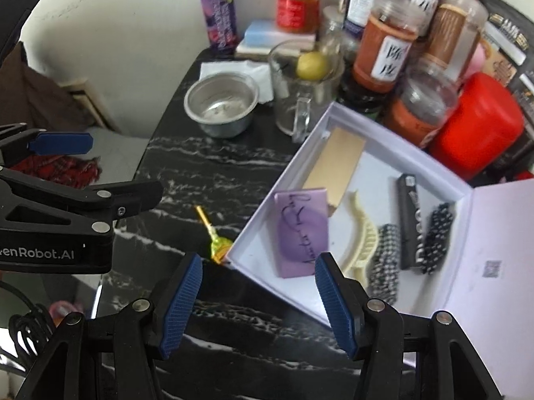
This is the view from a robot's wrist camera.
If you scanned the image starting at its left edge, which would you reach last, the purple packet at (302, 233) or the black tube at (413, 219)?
the black tube
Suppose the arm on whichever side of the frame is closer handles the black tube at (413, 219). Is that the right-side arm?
yes
